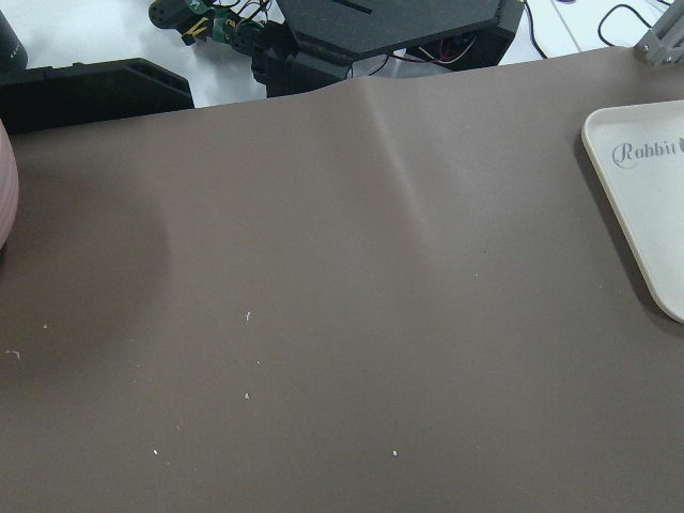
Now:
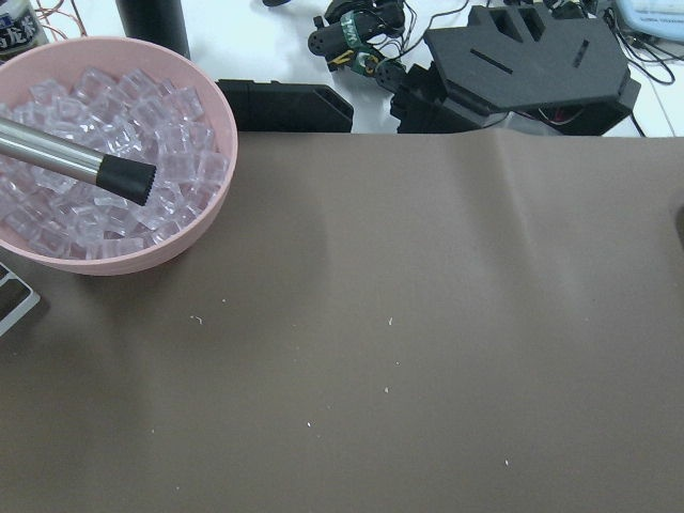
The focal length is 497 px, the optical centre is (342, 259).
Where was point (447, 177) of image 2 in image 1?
[306, 141]
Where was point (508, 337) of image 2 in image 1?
[387, 311]
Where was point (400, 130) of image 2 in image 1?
[269, 98]
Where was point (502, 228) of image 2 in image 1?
[374, 188]
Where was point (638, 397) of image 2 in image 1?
[544, 353]
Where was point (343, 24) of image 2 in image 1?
out of view
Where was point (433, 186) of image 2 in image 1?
[290, 154]
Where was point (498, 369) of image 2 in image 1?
[378, 349]
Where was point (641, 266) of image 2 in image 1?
[538, 205]
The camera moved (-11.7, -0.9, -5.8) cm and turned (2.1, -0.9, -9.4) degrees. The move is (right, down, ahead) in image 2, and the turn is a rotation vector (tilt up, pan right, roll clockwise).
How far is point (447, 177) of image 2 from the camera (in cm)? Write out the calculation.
Same point in image 1: (306, 141)
Lens distortion: small
Without the rotation = (306, 141) rotated by (-2.1, 0.9, 9.4) degrees = (332, 156)
Shift in x = 332 - 447 = -115 px
Pixels from centre = 332 - 342 = -10 px
Depth = (focal length * move right - pixels from centre * move ahead) / shift = (497 * (-11.7) - (-10) * (-5.8)) / (-115) = (-5814.9 - 58) / (-115) = -5872.9 / (-115) = 51.1 cm
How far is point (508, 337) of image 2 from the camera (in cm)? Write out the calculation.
Same point in image 1: (387, 311)
Lens distortion: small
Without the rotation = (387, 311) rotated by (-2.1, 0.9, 9.4) degrees = (384, 337)
Shift in x = 384 - 508 = -124 px
Pixels from centre = 384 - 342 = 42 px
Depth = (focal length * move right - pixels from centre * move ahead) / shift = (497 * (-11.7) - 42 * (-5.8)) / (-124) = (-5814.9 - (-243.6)) / (-124) = -5571.3 / (-124) = 44.9 cm
